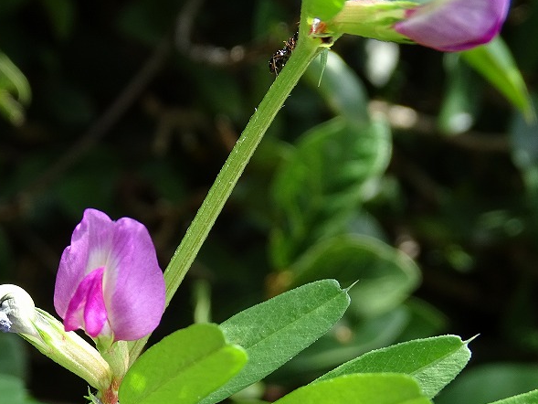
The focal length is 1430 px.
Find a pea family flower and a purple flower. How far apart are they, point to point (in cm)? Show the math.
Pea family flower: pixel (429, 18), depth: about 13.3 cm
Purple flower: pixel (110, 279), depth: about 14.4 cm
Difference in the image plane: about 3.8 cm
Depth difference = 14.4 - 13.3 = 1.1 cm
Distance = sqrt(difference in the image plane^2 + depth difference^2) = sqrt(3.8^2 + 1.1^2) = 4.0 cm
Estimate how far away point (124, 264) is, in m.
0.143
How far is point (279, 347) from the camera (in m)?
0.153
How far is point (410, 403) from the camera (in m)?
0.138
